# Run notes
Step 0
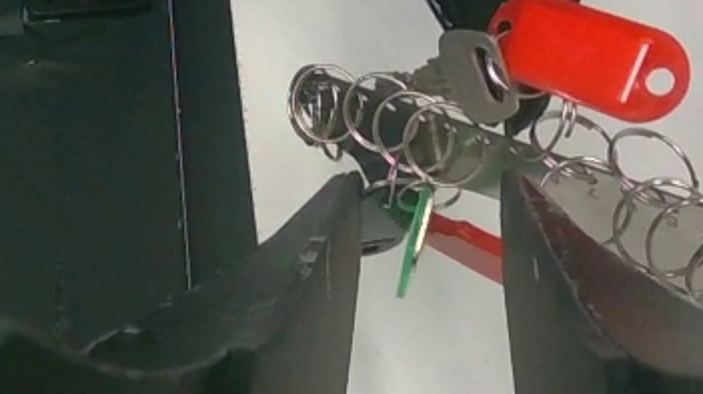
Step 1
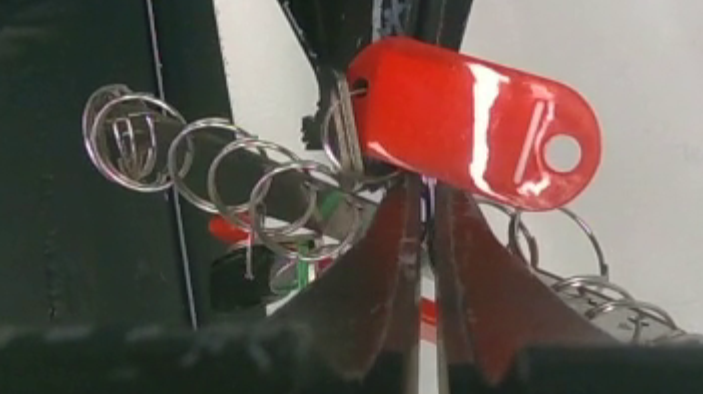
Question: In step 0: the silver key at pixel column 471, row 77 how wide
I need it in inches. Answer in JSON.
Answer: {"value_in": 0.9}

